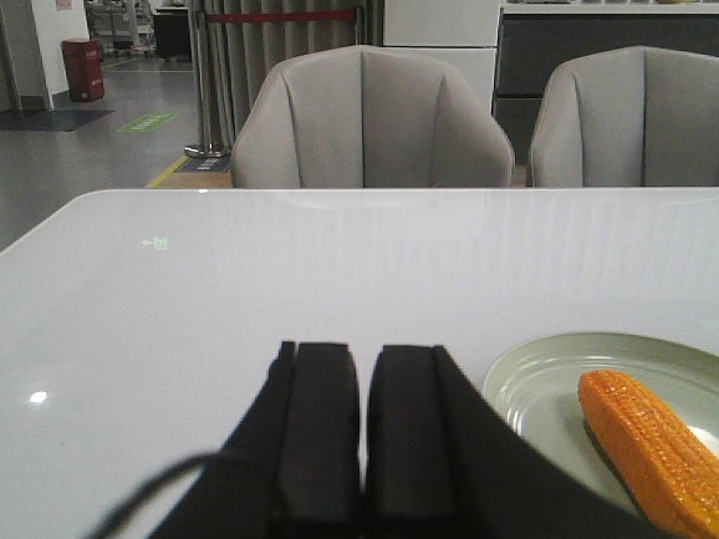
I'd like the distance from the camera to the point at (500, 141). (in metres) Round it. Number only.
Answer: 1.04
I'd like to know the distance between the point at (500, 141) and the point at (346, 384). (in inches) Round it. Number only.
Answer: 39
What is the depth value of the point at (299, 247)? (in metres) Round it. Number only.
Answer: 0.68
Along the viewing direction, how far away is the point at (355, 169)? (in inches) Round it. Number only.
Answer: 45
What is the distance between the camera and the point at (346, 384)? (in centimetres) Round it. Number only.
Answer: 10
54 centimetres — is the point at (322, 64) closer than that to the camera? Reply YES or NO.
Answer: NO.
